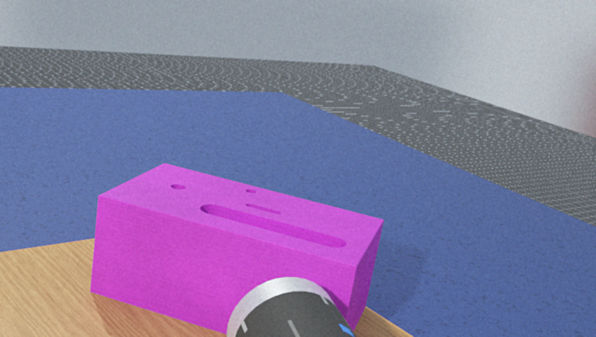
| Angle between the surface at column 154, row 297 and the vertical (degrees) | 0 |
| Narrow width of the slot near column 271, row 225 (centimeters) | 1.7 |
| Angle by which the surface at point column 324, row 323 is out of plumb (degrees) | 85 |
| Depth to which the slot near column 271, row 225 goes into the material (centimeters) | 0.7 |
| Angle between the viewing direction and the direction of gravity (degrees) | 73 |
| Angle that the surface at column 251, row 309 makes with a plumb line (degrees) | 39 |
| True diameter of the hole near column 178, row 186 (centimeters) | 1.0 |
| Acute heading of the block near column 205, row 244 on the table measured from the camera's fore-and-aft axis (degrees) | 76 |
